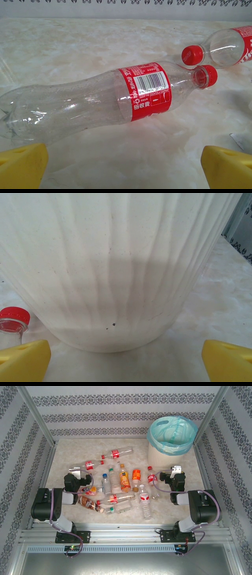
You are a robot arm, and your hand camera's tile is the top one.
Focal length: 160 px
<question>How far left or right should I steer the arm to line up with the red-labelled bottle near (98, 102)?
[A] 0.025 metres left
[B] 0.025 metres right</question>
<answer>[A]</answer>
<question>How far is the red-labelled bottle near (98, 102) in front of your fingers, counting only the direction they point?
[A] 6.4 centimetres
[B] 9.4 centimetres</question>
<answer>[A]</answer>
